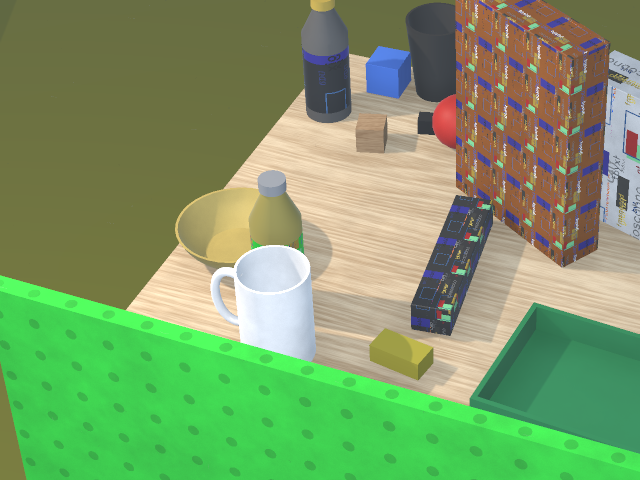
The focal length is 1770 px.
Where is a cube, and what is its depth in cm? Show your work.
Location: (371, 133)
Endpoints: (370, 152), (372, 114)
Size in pixels = √((372 - 370)² + (152 - 114)²) = 38 px
True size ≈ 4.7 cm
Depth = focal length × true size / size in pixels = 1770 × 4.7 / 38 = 218.9 cm
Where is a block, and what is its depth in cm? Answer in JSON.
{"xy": [425, 123], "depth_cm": 220.3}
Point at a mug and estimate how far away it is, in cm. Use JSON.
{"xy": [275, 311], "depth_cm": 182.8}
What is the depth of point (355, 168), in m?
2.166
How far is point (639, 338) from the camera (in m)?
1.852
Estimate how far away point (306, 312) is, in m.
1.854
